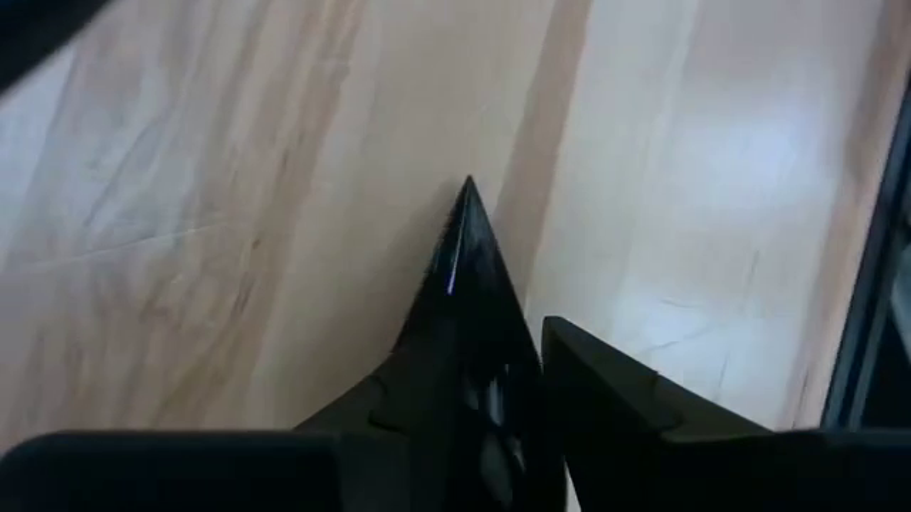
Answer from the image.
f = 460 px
1. How far to the left or right of where the gripper is pointing is the pointed black plate @ <463, 327>?
Estimate: 0.9 centimetres to the left.
